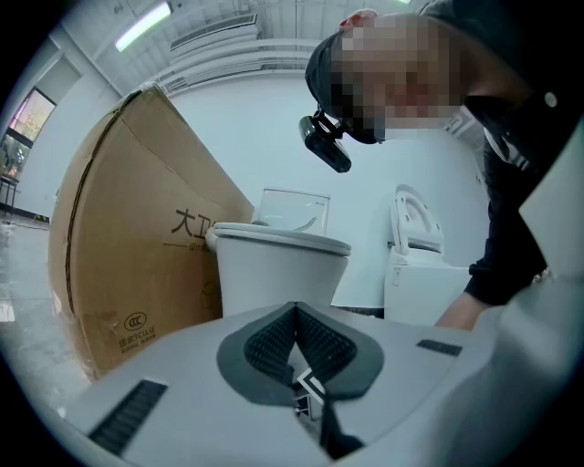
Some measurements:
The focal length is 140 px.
Question: Identify the one closer to the camera: point (297, 280) or point (230, 184). Reply in plain English.
Answer: Looks like point (297, 280).

Question: What depth does the camera see point (391, 181) at? (Unit: inches) Reply in plain English.
Answer: That's 36.4 inches.

Question: Need the closer of point (252, 119) and point (219, 240) to the camera. Reply in plain English.
Answer: Point (219, 240) is closer.

Question: how far away is point (400, 150) from the camera in this shot
(Unit: inches) Reply in plain English.
Answer: 38.3 inches from the camera.

Question: Distance between point (239, 187) and point (230, 184) please
(Unit: inches) Reply in plain English.
Answer: roughly 17.1 inches

Question: For this image, determine the depth of point (239, 187). (Unit: inches) Reply in plain English.
Answer: About 36.4 inches from the camera.

Question: Please give distance of point (297, 280) from point (219, 240). (Unit: inches) Reply in plain English.
Answer: 6.6 inches or so.

